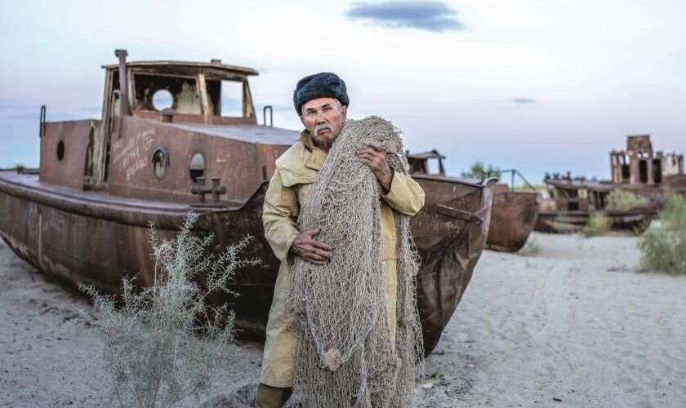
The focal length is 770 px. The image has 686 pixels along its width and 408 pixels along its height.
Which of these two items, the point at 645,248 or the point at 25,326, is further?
the point at 645,248

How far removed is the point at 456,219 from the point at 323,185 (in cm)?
209

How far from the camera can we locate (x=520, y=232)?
14336 millimetres

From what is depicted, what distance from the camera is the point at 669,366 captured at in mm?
6066

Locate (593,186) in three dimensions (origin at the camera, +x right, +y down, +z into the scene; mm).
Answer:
(7140, -501, 22094)

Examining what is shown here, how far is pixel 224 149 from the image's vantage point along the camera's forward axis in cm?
638

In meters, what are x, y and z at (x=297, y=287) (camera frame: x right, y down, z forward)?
(-0.21, 0.39, 3.64)

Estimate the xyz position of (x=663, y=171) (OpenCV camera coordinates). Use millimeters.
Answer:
(9745, -981, 23547)

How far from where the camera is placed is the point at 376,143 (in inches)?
144

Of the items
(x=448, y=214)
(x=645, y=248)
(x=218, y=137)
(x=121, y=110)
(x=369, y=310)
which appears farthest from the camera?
(x=645, y=248)

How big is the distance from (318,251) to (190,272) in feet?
7.26

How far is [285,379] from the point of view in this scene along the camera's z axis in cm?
376

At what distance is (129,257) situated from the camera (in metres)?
6.52

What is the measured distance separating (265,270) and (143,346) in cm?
147

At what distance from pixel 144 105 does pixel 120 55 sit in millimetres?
563

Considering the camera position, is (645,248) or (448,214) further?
(645,248)

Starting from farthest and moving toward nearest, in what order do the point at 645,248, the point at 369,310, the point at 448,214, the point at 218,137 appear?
the point at 645,248, the point at 218,137, the point at 448,214, the point at 369,310

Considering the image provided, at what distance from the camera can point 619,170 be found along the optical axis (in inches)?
965

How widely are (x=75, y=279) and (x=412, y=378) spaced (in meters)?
4.75

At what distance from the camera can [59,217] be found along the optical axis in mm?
7926

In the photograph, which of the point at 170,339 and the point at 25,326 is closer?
the point at 170,339

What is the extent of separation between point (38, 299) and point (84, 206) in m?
1.71

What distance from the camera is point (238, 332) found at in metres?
6.16
